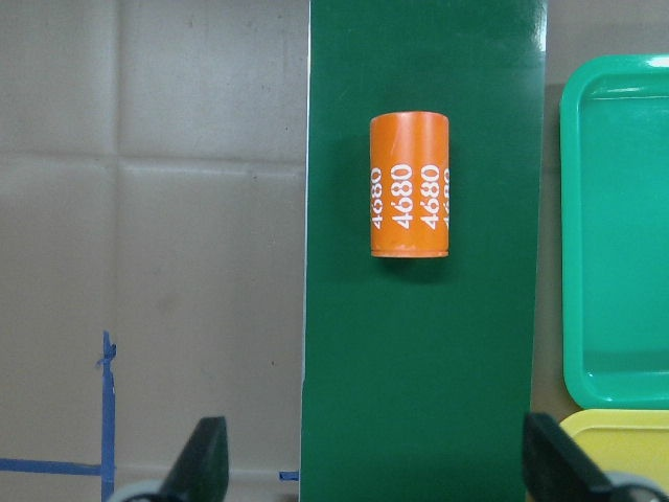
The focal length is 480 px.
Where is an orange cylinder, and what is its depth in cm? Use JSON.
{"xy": [408, 140], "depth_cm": 26.7}
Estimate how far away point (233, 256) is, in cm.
37.8
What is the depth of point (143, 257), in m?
0.379
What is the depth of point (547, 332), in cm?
38.0
